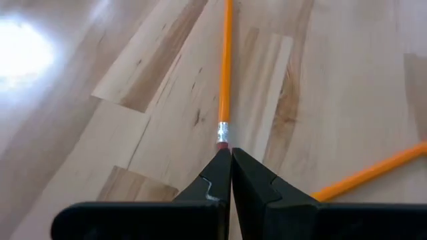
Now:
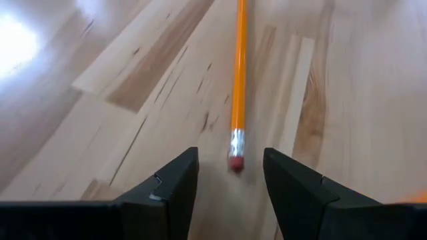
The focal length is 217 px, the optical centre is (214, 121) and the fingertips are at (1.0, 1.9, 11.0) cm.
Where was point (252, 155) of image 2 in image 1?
[235, 141]
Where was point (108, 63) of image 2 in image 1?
[118, 73]
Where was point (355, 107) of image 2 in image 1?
[324, 96]
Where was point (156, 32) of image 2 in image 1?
[155, 43]
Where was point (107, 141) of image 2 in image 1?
[122, 137]
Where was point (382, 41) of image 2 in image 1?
[355, 35]
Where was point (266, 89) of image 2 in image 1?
[248, 86]
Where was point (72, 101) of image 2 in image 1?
[93, 107]
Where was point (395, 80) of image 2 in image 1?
[362, 71]
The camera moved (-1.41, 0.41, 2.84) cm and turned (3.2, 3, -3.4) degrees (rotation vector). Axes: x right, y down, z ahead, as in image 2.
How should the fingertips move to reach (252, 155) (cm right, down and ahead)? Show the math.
Match in image 1: (235, 141)
Lens distortion: small
With the camera's turn undone = (235, 141) rotated by (-3.2, -3, 3.4) degrees = (222, 154)
Disparity in x = 222 - 252 = -30 px
Pixels from centre = 222 - 214 = 8 px
Depth = (focal length · move right - pixels from centre · move ahead) / disparity = (217 · (-1.41) - 8 · 2.84) / (-30) = (-305.97 - 22.72) / (-30) = -328.69 / (-30) = 11.0 cm
Right of the camera = (x - centre x) · depth / focal length = (252 - 214) · 11.0 / 217 = 1.9 cm
Down from the camera = (y - centre y) · depth / focal length = (155 - 121) · 11.0 / 217 = 1.7 cm
From the fingertips = (right, down, depth) - fingertips = (1.9, 1.7, 11.0) - (1.0, 1.9, 11.0) = (0.9, -0.2, 0.0) cm
Is that point where the fingertips would close? yes
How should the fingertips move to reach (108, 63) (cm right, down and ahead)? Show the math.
Match in image 1: (118, 73)
Lens distortion: small
With the camera's turn undone = (118, 73) rotated by (-3.2, -3, 3.4) degrees = (108, 79)
Disparity in y = 79 - 63 = 16 px
Pixels from centre = 79 - 121 = -42 px
Depth = (focal length · move down - pixels from centre · move ahead) / disparity = (217 · 0.41 - (-42) · 2.84) / 16 = (88.97 - (-119.28)) / 16 = 208.25 / 16 = 13.0 cm
Right of the camera = (x - centre x) · depth / focal length = (108 - 214) · 13.0 / 217 = -6.4 cm
Down from the camera = (y - centre y) · depth / focal length = (63 - 121) · 13.0 / 217 = -3.5 cm
From the fingertips = (right, down, depth) - fingertips = (-6.4, -3.5, 13.0) - (1.0, 1.9, 11.0) = (-7.4, -5.4, 2.0) cm
Is that point where the fingertips would close? no
